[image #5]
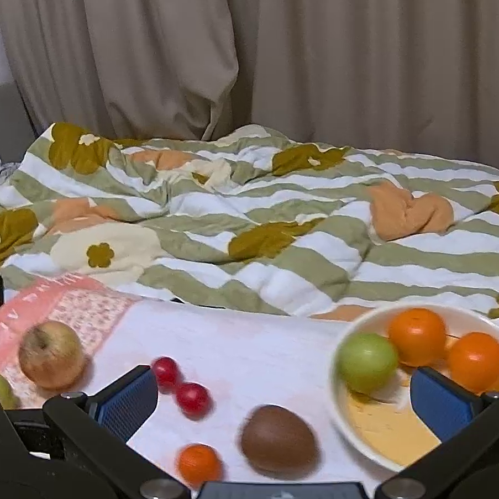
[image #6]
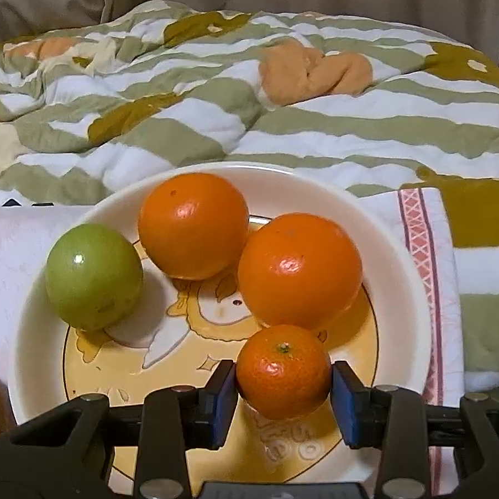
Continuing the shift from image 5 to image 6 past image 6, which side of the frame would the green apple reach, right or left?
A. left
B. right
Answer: A.
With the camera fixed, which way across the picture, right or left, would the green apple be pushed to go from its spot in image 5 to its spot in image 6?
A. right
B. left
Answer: B.
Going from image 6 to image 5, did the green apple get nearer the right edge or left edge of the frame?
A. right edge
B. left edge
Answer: A.
